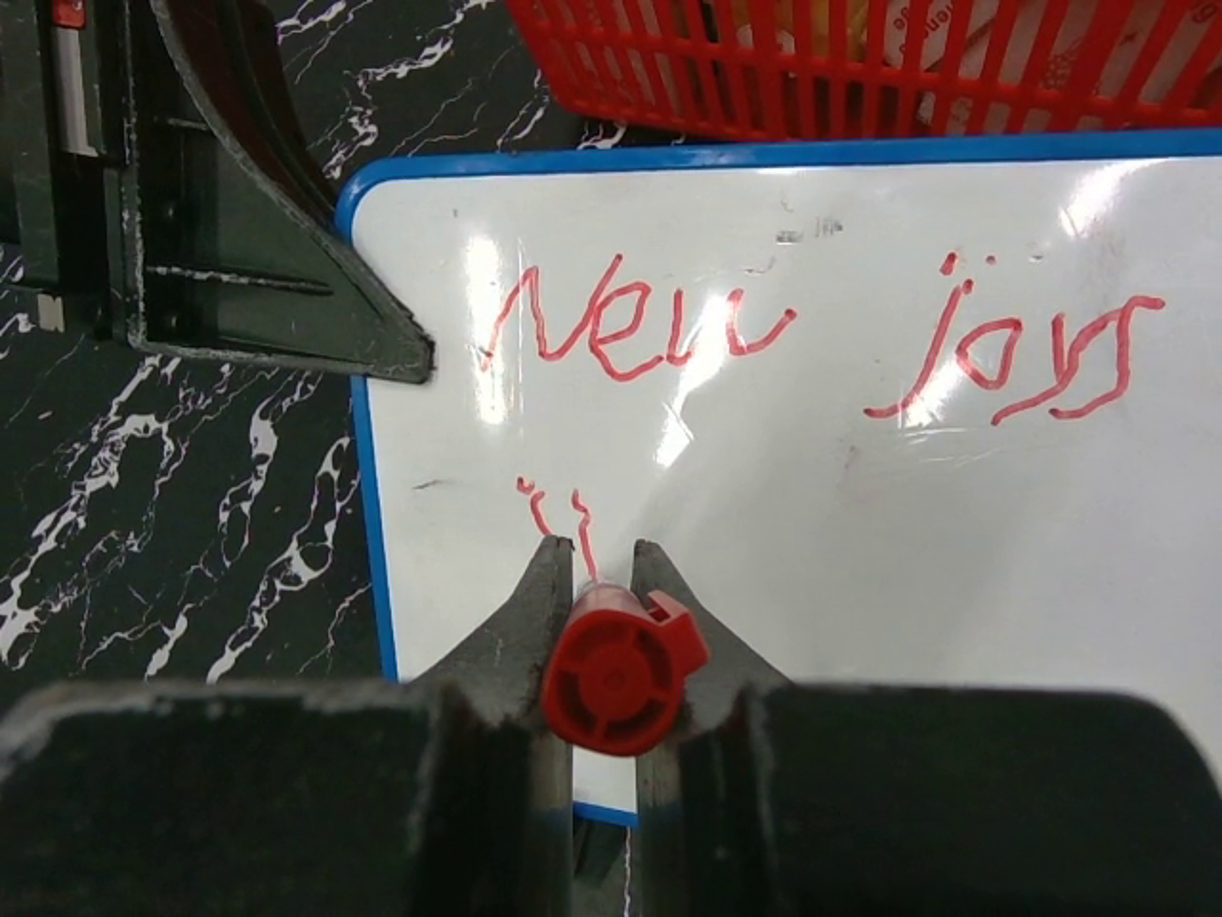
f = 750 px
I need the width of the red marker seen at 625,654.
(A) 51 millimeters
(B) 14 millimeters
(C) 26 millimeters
(B) 14 millimeters
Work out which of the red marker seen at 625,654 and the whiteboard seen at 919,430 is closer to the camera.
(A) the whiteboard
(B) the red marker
(B) the red marker
